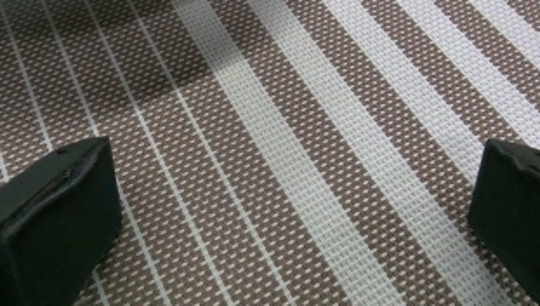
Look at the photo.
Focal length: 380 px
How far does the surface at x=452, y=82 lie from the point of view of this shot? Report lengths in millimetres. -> 115 millimetres.
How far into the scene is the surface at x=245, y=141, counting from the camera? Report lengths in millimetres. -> 106 millimetres.
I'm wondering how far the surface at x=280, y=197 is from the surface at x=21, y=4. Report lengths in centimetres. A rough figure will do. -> 11 centimetres.
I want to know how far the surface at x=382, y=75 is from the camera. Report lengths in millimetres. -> 116 millimetres.
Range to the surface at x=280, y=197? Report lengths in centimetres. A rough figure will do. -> 10 centimetres.
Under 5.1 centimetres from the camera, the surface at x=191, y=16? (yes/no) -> No.
